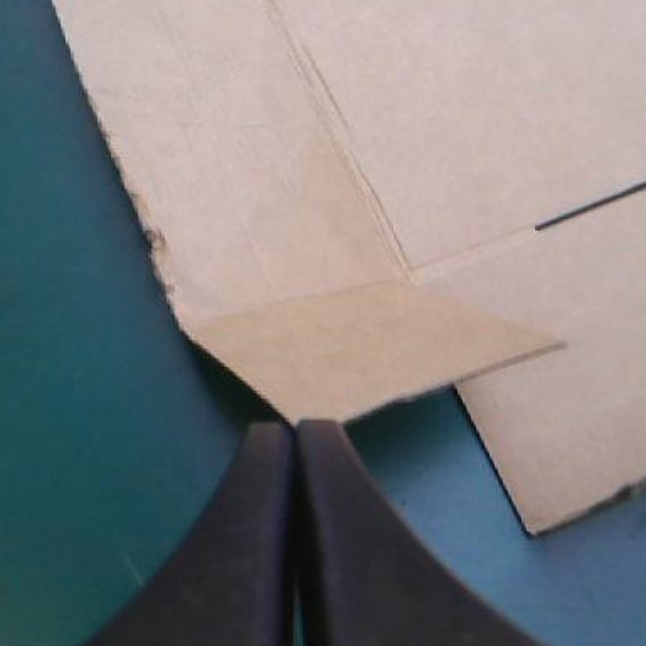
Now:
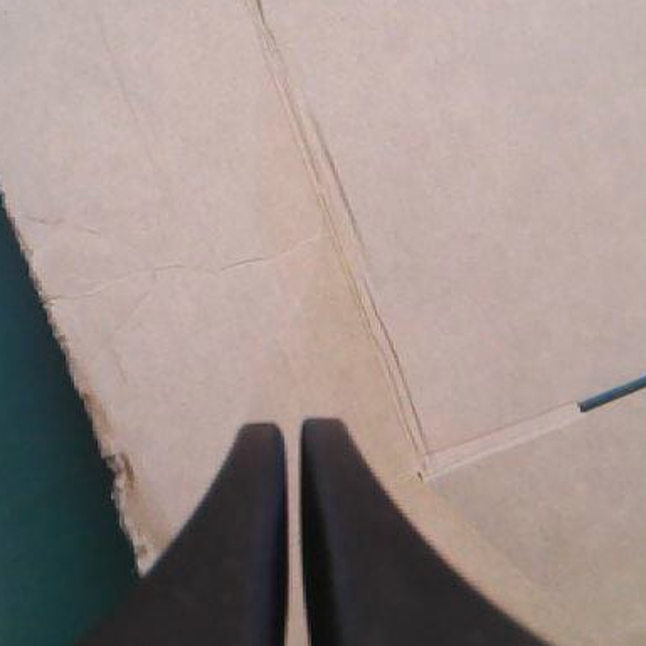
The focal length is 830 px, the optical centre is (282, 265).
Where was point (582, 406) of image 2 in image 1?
[538, 227]
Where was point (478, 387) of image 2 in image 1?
[448, 218]
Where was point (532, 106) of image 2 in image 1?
[473, 28]
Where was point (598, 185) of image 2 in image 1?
[532, 75]
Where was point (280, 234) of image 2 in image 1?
[281, 120]
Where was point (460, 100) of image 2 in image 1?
[415, 28]
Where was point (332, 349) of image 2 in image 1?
[325, 195]
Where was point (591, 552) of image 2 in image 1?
[562, 341]
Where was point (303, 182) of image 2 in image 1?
[298, 86]
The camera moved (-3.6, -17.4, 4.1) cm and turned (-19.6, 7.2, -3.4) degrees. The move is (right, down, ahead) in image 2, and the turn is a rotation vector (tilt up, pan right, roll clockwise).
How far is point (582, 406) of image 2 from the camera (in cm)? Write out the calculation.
Match in image 1: (538, 227)
Lens distortion: small
Without the rotation = (538, 227) rotated by (19.6, -7.2, 3.4) degrees = (452, -55)
Disparity in y = -55 - 406 = -461 px
Pixels from centre = -55 - 265 = -320 px
Depth = (focal length × move down - pixels from centre × move ahead) / disparity = (830 × (-17.4) - (-320) × 4.1) / (-461) = (-14442 - (-1312)) / (-461) = -13130 / (-461) = 28.5 cm
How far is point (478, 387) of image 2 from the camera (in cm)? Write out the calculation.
Match in image 1: (448, 218)
Lens distortion: small
Without the rotation = (448, 218) rotated by (19.6, -7.2, 3.4) degrees = (361, -73)
Disparity in y = -73 - 387 = -460 px
Pixels from centre = -73 - 265 = -338 px
Depth = (focal length × move down - pixels from centre × move ahead) / disparity = (830 × (-17.4) - (-338) × 4.1) / (-460) = (-14442 - (-1385.8)) / (-460) = -13056.2 / (-460) = 28.4 cm
